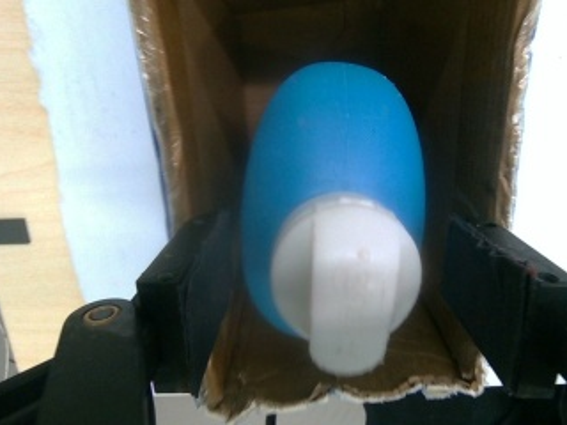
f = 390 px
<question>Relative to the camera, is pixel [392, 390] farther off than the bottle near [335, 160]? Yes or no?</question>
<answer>Yes</answer>
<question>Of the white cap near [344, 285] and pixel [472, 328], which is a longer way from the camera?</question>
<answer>Pixel [472, 328]</answer>
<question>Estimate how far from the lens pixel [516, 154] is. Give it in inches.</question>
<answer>~4.0 inches</answer>
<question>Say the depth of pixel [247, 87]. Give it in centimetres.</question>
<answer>~25.8 centimetres</answer>
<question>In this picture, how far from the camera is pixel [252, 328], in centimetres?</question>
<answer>~15.3 centimetres</answer>
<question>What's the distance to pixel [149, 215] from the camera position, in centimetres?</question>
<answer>~28.8 centimetres</answer>
